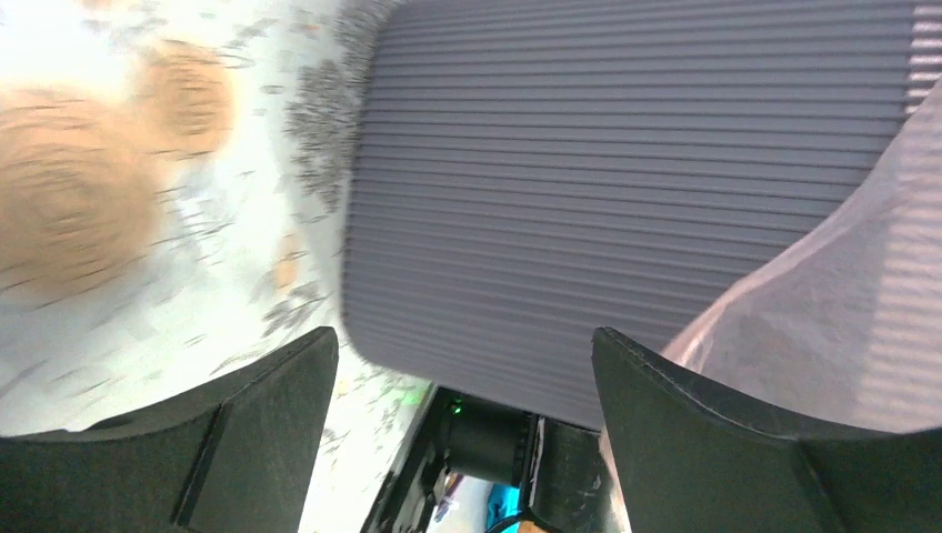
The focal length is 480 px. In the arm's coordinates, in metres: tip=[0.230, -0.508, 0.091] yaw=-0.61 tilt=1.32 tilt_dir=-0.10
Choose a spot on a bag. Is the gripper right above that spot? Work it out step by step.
Bag: at (844, 322)
Going straight down, the gripper lands at: (270, 302)
Gap right in the picture ≈ 0.019 m
Gap up in the picture ≈ 0.010 m (as if seen from straight overhead; perspective puts the point's pixel below the landing spot)
Picture right, in the arm's axes = (cos(yaw), sin(yaw)) = (cos(-0.61), sin(-0.61)) = (0.820, -0.573)
Picture up, in the arm's axes = (-sin(yaw), cos(yaw)) = (0.573, 0.820)
Move = gap right · picture right + gap up · picture up = 0.019 · (0.820, -0.573) + 0.010 · (0.573, 0.820) = (0.021, -0.003) m
Goal = tip + move = (0.230, -0.508) + (0.021, -0.003) = (0.251, -0.511) m
Distance to move = √(0.021² + (-0.003)²) = 0.021 m
Lined up (within 0.02 m)? 0.021 ≥ 0.02, so no
